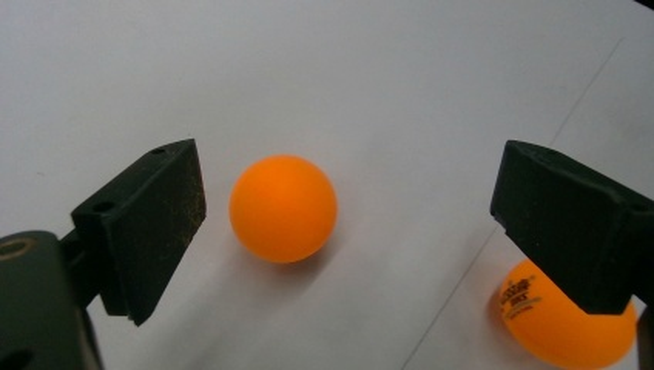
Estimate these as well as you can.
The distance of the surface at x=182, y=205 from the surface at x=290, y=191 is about 35 millimeters.
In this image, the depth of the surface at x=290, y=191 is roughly 110 millimeters.
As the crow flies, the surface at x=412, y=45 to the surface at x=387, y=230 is 128 millimeters.
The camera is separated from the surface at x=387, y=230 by 150 millimeters.
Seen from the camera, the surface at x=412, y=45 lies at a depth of 211 millimeters.
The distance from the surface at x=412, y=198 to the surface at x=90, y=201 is 128 millimeters.
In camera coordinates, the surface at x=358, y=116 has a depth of 178 millimeters.
